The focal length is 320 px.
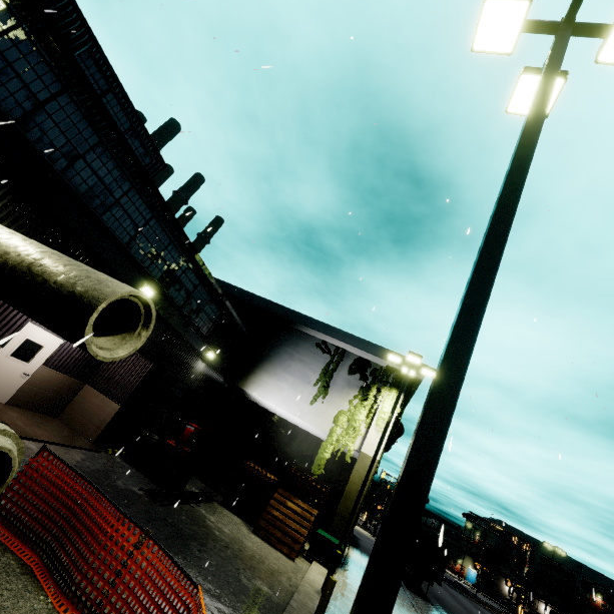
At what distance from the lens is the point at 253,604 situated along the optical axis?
7.32 metres

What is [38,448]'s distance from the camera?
8.92 metres

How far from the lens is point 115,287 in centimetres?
439

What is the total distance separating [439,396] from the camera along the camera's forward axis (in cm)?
221

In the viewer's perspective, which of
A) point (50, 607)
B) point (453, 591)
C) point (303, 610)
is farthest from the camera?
point (453, 591)

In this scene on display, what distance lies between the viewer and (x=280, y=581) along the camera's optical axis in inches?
377

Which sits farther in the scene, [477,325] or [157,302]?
[157,302]

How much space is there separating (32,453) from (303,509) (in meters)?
10.1

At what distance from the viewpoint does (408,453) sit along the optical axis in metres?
2.11

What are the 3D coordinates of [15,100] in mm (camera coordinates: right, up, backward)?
(-6100, 4323, -6793)

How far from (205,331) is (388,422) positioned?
988cm

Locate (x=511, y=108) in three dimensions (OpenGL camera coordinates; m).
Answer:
(3.69, 3.57, -5.74)

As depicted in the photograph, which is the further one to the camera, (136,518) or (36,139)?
(136,518)

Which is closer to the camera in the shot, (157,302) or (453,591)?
(157,302)

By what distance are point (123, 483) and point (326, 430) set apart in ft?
34.2

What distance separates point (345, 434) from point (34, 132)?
1707 centimetres

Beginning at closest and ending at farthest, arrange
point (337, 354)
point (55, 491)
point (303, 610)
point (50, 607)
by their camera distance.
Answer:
point (50, 607) < point (55, 491) < point (303, 610) < point (337, 354)

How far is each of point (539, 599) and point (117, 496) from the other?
96131 millimetres

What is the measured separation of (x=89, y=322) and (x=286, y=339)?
17.1 meters

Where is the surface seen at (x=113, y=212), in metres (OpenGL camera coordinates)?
(-5.69, 2.77, -9.52)

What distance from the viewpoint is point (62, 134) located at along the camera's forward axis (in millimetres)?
7731

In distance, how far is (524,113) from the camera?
225 inches

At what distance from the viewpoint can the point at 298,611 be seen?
25.9 feet
